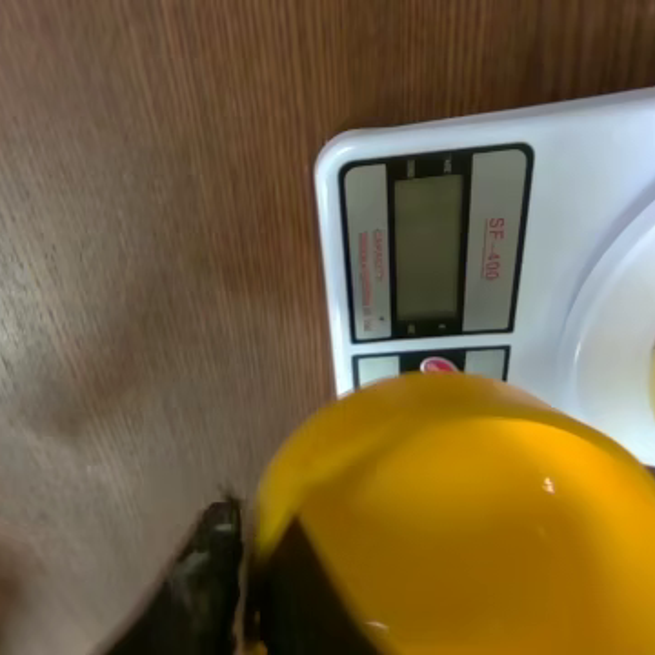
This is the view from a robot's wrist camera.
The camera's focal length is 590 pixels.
> Forward distance along the gripper's axis, fingertips to the scale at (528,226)? Reply in plain English.
Along the tool axis, the scale sits beyond the tool tip by 10.8cm.
> Is the scale left or right of the robot hand? Reply in plain English.
For alignment with the scale, the direction of travel is right.
> Along the gripper frame's vertical axis, how far is the scale from where the gripper points? Reply in plain English.
For the arm to point straight at the scale, its up/down shift in the gripper's own frame is 2.0cm up.
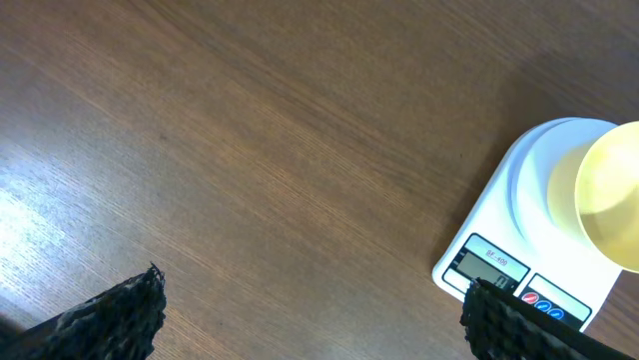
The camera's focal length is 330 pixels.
> Forward distance along the gripper's axis, fingertips to the scale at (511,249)? Reply in plain English.
Along the tool axis, the scale sits beyond the tool tip by 17.7cm.
> Is the scale left or right of the robot hand? Reply in plain English.
For alignment with the scale, the direction of travel is right.
